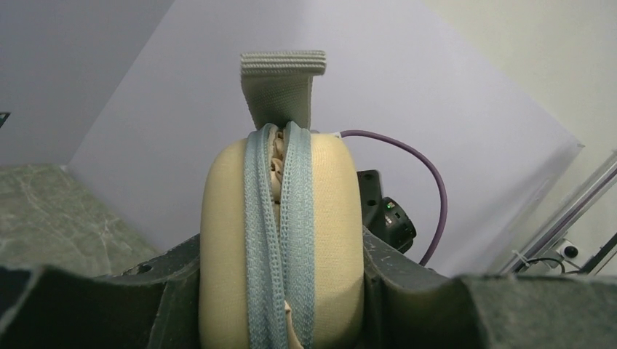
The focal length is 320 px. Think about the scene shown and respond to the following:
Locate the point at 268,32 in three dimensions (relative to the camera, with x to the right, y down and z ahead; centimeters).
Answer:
(-9.3, -34.4, 74.7)

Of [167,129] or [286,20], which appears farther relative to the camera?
[167,129]

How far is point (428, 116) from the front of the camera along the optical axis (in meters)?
0.72

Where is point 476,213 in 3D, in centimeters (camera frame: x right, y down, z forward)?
(39.7, 8.7, 73.6)

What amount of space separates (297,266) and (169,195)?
81.8 centimetres

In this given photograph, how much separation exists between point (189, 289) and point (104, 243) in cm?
73.6

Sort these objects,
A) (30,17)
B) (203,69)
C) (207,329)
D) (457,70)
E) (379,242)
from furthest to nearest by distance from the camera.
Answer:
(203,69) → (457,70) → (30,17) → (379,242) → (207,329)

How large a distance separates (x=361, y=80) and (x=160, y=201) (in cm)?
59.3

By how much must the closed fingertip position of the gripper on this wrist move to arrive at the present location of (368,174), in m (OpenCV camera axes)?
(0.059, -0.019, 0.126)

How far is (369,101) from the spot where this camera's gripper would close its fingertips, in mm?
635

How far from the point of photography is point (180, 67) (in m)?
0.78

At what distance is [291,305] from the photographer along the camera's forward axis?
0.07 m

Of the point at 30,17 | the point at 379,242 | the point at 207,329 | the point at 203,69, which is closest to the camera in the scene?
the point at 207,329

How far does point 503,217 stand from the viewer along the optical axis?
731mm

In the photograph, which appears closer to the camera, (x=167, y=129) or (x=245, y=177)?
(x=245, y=177)

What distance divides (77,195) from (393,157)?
0.75 m

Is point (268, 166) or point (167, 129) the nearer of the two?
point (268, 166)

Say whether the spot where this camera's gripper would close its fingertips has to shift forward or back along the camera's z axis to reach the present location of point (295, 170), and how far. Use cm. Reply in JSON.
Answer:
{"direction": "back", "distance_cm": 6.3}

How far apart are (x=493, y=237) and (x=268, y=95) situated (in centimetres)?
80.7

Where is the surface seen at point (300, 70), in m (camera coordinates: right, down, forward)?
(-0.002, -0.029, 0.085)

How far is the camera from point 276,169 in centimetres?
8.9

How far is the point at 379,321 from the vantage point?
0.212ft

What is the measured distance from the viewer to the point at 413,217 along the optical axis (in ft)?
2.48

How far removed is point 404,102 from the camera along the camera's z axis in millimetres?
727

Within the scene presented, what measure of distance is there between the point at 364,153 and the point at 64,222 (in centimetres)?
66.8

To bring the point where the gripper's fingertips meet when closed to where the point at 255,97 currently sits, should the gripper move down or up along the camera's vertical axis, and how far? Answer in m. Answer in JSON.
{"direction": "up", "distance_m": 0.041}

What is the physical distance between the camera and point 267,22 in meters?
0.75
